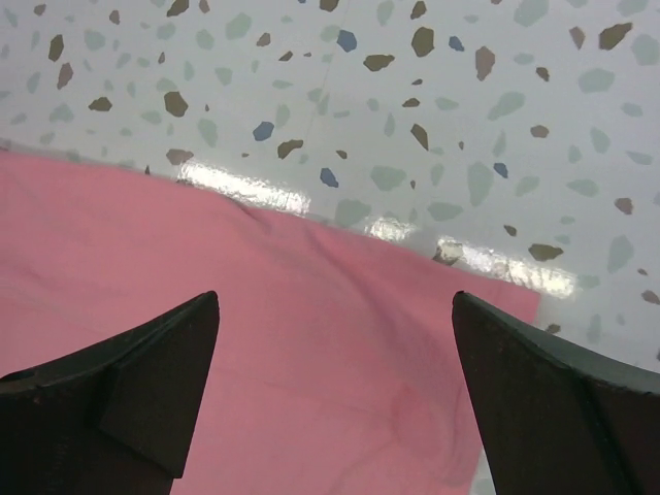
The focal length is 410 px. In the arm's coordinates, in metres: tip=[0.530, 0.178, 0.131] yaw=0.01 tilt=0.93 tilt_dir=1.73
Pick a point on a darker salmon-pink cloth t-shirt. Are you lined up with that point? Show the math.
Darker salmon-pink cloth t-shirt: pixel (335, 396)
Going straight down, the gripper lands at: (370, 289)
Error right in the image ≈ -0.023 m
Error up in the image ≈ -0.072 m
Image right, in the arm's axes = (cos(yaw), sin(yaw)) = (cos(0.01), sin(0.01)) = (1.000, 0.010)
Image up, in the arm's axes = (-sin(yaw), cos(yaw)) = (-0.010, 1.000)
Move = error right * image right + error up * image up = -0.023 * (1.000, 0.010) + (-0.072) * (-0.010, 1.000) = (-0.022, -0.072) m
Target = tip + move = (0.530, 0.178) + (-0.022, -0.072) = (0.508, 0.106) m
Distance to move = sqrt((-0.022)^2 + (-0.072)^2) = 0.075 m
Lined up (within 0.02 m)? 0.075 >= 0.02, so no
